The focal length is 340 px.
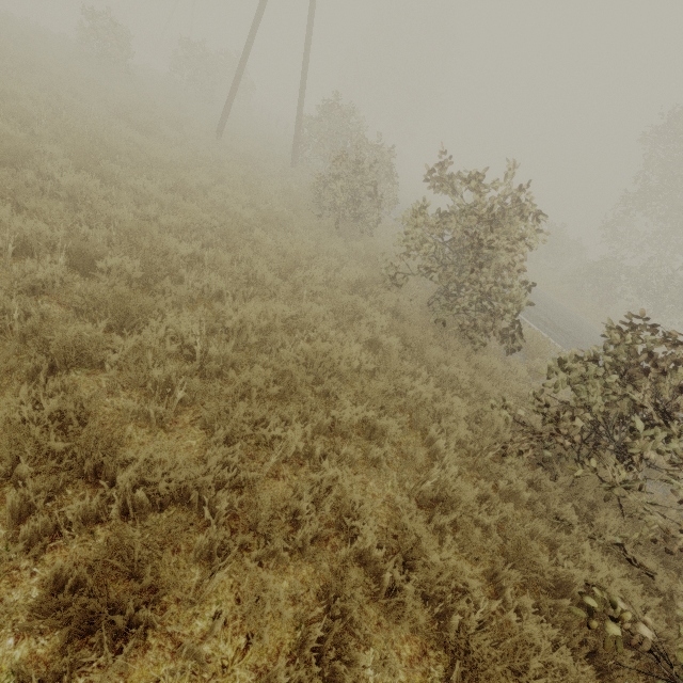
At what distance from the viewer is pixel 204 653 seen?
2.29 metres

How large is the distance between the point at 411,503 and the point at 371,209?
9609mm

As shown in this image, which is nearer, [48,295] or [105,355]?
[105,355]

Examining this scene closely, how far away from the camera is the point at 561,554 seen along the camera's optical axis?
410 centimetres

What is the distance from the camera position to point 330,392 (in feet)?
14.6

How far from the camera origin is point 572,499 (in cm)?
501

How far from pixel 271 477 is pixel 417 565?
5.28 ft

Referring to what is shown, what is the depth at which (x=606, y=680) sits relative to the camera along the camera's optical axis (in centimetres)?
308

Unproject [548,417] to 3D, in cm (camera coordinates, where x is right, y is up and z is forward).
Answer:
(271, -100, 448)

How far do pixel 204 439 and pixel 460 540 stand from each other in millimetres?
2905

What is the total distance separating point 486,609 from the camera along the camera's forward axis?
308 centimetres

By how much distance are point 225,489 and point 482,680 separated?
240 cm

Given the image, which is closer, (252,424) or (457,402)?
(252,424)

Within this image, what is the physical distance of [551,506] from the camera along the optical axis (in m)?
4.61

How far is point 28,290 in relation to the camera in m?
4.02

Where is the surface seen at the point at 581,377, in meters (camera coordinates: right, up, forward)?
(3.15, -0.47, 4.50)

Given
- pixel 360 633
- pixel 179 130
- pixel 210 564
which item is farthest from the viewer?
pixel 179 130

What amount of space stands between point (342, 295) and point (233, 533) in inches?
183

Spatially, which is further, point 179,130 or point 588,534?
point 179,130

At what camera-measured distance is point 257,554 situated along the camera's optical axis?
2.77 m

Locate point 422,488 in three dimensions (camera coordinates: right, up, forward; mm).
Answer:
(920, -1675, 3898)

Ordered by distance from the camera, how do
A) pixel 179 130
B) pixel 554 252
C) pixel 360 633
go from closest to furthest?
pixel 360 633, pixel 179 130, pixel 554 252
